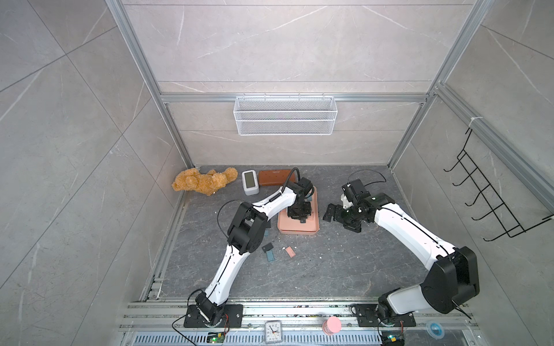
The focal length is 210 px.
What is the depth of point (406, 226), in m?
0.51
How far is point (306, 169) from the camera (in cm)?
122.3
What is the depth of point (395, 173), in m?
1.27
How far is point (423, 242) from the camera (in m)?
0.47
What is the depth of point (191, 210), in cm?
104.7
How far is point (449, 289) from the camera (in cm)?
42.1
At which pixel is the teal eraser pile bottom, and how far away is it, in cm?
(270, 257), 88.7 cm
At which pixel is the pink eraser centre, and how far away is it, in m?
(291, 253), 0.897 m
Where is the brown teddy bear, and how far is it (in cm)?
(209, 183), 100.8 cm
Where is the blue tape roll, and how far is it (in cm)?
(435, 329), 73.1 cm
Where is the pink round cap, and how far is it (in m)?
(332, 325), 0.654 m
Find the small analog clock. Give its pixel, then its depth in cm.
(273, 329), 71.2 cm
